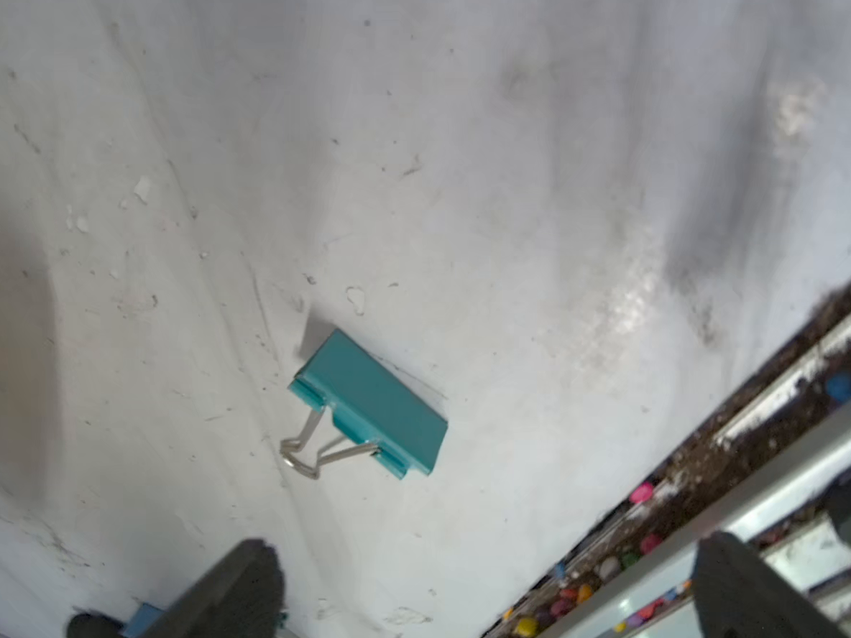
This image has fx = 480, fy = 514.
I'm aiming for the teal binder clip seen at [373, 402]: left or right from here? Left.
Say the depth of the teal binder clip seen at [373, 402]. 15.5 cm.
